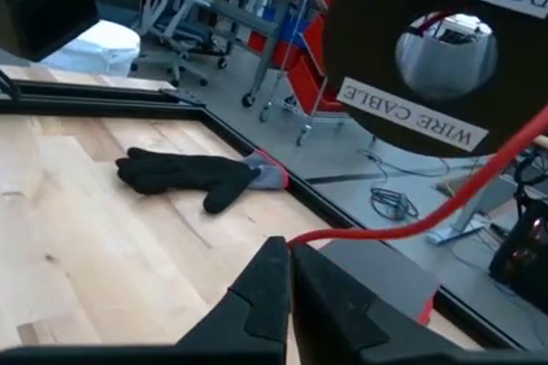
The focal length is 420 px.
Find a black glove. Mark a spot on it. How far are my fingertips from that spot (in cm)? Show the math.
Where the fingertips would meet: at (291, 256), depth ≈ 10.9 cm
Black glove: at (186, 176), depth ≈ 48.5 cm
Forward = object depth - fingertip depth = 48.5 - 10.9 = 37.6 cm
Right of the fingertips ≈ -8.4 cm
Down from the fingertips ≈ -2.9 cm
Distance = sqrt(forward^2 + right^2 + down^2) = sqrt(37.6^2 + (-8.4)^2 + (-2.9)^2) = 38.6 cm
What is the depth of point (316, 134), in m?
3.51
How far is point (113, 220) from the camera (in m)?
0.39
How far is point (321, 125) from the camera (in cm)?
377.1
